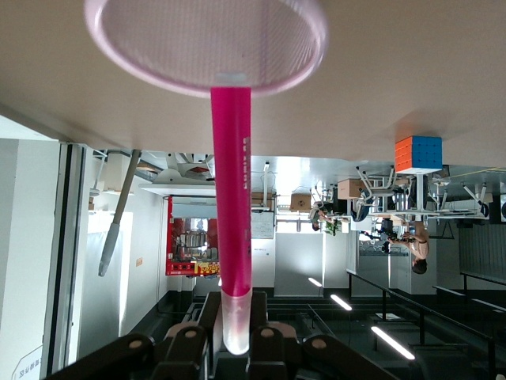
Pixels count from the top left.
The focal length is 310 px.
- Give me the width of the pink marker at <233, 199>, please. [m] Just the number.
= 0.013
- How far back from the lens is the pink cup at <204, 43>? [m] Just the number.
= 0.122
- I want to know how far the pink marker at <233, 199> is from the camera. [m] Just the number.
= 0.114
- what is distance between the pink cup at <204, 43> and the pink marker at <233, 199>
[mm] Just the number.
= 64
